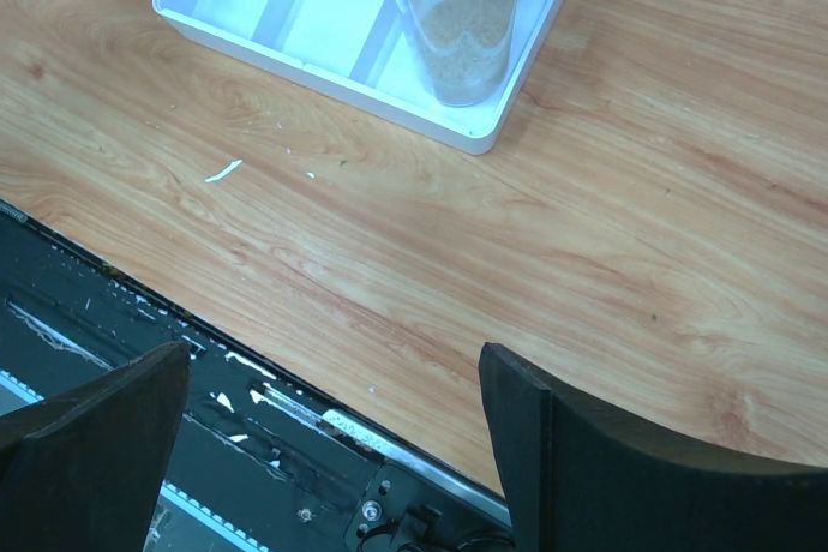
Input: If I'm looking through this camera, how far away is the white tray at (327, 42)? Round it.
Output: 38 cm.
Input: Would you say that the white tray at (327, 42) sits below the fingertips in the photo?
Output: No.
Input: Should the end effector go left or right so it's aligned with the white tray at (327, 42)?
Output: Left.
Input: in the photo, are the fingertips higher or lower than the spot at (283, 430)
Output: Higher.
